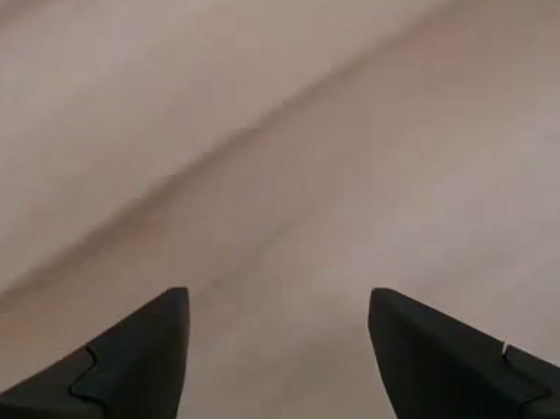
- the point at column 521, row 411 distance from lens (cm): 5.9
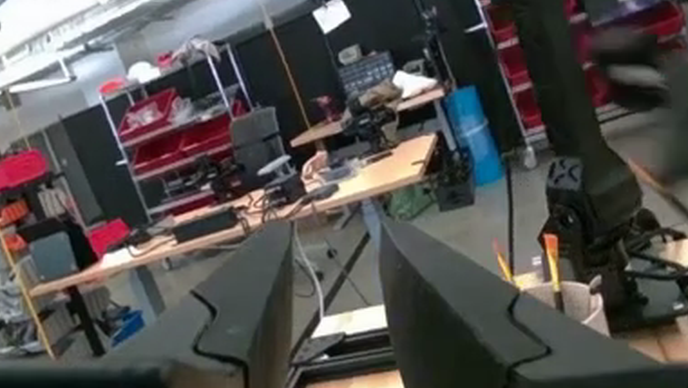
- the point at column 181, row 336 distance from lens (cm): 6.4
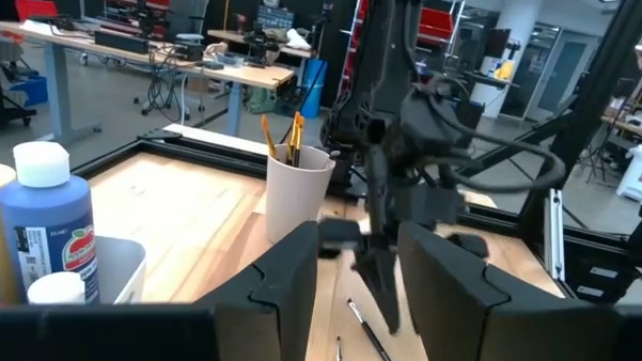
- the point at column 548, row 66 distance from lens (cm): 451.3
